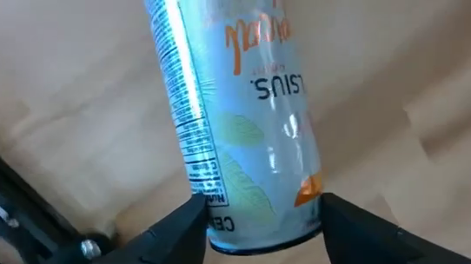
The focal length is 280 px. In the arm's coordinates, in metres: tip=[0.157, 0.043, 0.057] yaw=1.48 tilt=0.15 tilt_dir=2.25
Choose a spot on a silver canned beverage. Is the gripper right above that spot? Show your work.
Silver canned beverage: at (229, 62)
Where the gripper would land: (266, 208)
Offset right in the image ≈ -0.013 m
Offset up in the image ≈ 0.054 m
Image right, in the arm's axes = (cos(yaw), sin(yaw)) = (cos(1.48), sin(1.48)) = (0.091, 0.996)
Image up, in the arm's axes = (-sin(yaw), cos(yaw)) = (-0.996, 0.091)
Move = offset right · image right + offset up · image up = -0.013 · (0.091, 0.996) + 0.054 · (-0.996, 0.091) = (-0.055, -0.008) m
Goal = tip + move = (0.157, 0.043) + (-0.055, -0.008) = (0.102, 0.035) m
Distance to move = √((-0.055)² + (-0.008)²) = 0.056 m
Lined up (within 0.02 m)? 0.056 ≥ 0.02, so no
